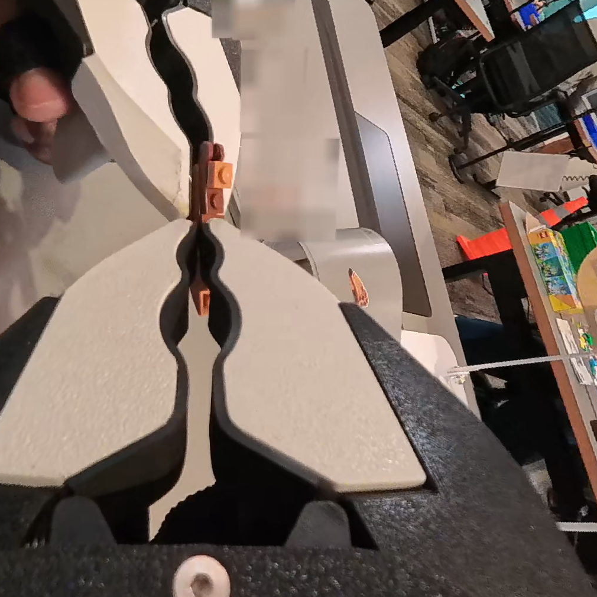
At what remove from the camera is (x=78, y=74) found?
12.9 cm

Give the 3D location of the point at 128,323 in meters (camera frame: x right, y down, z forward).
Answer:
(-0.033, 0.004, 0.086)

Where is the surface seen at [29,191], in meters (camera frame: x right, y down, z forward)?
(-0.146, -0.059, 0.228)

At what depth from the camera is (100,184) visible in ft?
0.875

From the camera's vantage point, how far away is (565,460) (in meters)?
1.665

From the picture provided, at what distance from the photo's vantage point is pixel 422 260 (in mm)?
629

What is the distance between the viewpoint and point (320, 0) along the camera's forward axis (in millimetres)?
617

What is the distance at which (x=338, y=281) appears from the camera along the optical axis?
352 mm

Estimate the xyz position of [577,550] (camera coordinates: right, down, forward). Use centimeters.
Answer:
(72.3, 67.0, 157.4)

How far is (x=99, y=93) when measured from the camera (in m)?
0.128

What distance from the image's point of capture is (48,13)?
0.125m

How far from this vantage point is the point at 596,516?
5.188 ft
